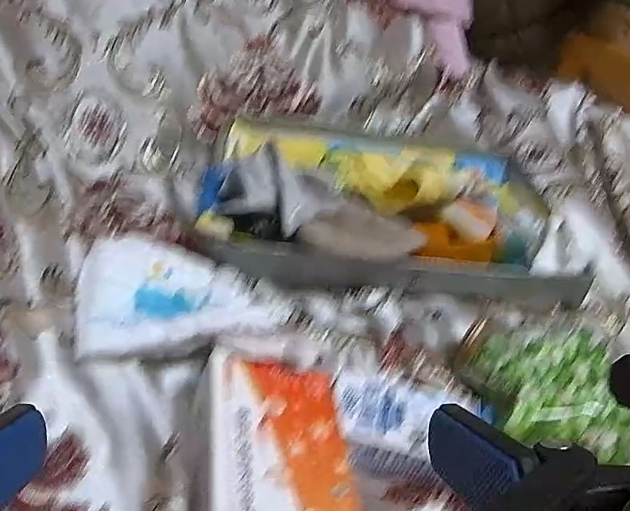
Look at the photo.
- Need depth of the point at 469,197 from the camera. (Unit: inches) No need to be exact.
- 20 in
- Does the point at 605,251 appear deeper in the image than the point at 417,258?
- Yep
- Please tell me the depth of the point at 166,204 as seen from the camera. (Unit: inches) No need to be exact.
- 20 in
- Estimate how far from the lens the point at 166,278 is. (Unit: inches) No need to be exact.
- 16 in
- I'm trying to tell which is farther from the camera, the point at 162,413 or the point at 245,308.
- The point at 245,308
